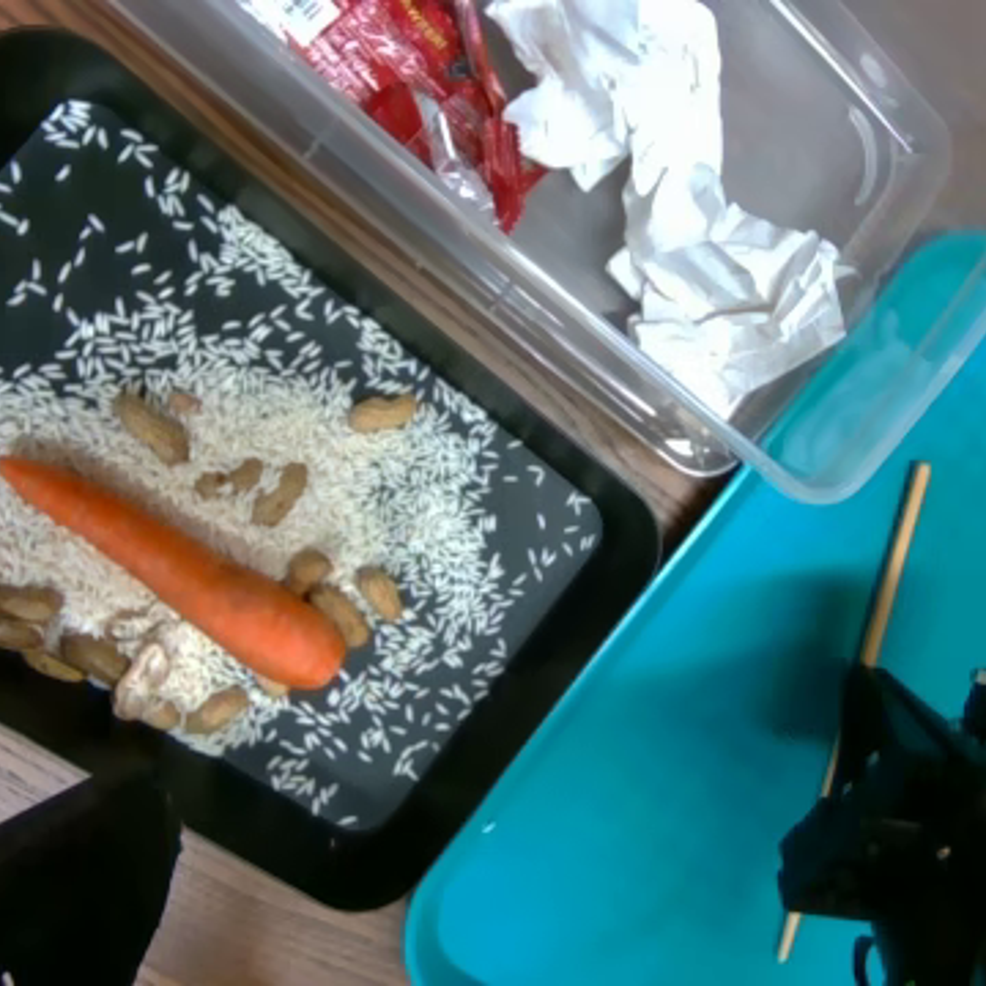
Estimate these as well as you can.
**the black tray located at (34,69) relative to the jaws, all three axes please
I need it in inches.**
Left 7.1 in, up 2.8 in, forward 9.5 in.

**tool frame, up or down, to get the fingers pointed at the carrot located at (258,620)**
Down.

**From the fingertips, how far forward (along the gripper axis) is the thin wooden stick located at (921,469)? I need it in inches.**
11.7 in.

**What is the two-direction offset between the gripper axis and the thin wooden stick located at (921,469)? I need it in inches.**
Right 5.7 in, down 3.7 in.

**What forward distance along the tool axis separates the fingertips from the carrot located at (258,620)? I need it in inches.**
7.3 in.

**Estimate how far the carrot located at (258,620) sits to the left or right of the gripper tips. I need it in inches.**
Left 4.6 in.

